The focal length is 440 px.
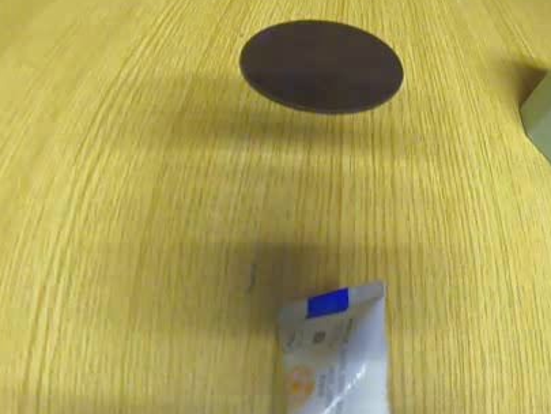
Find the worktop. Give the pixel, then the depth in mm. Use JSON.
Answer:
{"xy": [31, 234], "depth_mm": 151}

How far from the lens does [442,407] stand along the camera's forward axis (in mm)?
124

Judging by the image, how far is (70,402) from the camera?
0.399 feet

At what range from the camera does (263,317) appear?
140mm

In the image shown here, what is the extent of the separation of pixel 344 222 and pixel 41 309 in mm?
118

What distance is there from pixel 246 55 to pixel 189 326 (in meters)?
0.15

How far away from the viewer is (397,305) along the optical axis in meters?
0.14

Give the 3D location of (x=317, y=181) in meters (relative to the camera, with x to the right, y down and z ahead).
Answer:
(0.016, -0.011, 0.168)

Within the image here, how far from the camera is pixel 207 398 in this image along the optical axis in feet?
0.42

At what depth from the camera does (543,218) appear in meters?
0.17

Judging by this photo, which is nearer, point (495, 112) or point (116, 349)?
point (116, 349)

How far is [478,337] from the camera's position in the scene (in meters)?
0.14

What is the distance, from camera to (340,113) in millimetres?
188

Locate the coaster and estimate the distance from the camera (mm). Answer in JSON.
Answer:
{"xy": [323, 67], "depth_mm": 203}

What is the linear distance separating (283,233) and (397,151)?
0.214 feet

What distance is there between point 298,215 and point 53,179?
102 millimetres

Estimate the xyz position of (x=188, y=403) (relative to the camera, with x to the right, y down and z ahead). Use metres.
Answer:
(-0.031, 0.070, 0.126)

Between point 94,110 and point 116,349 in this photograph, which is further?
point 94,110
